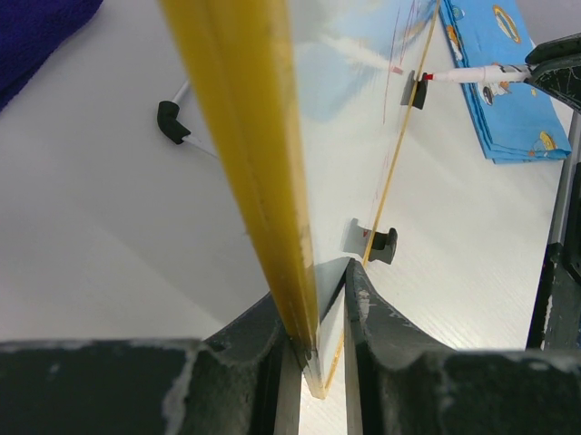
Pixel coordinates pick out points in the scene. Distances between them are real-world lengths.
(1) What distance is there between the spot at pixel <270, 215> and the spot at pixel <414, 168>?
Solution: About 0.296 m apart.
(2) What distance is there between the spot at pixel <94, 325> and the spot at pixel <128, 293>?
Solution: About 0.020 m apart.
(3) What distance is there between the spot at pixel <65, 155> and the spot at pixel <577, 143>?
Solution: About 0.622 m apart.
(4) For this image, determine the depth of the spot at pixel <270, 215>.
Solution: Maybe 0.064 m.
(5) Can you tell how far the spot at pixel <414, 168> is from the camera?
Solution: I'd estimate 0.335 m.
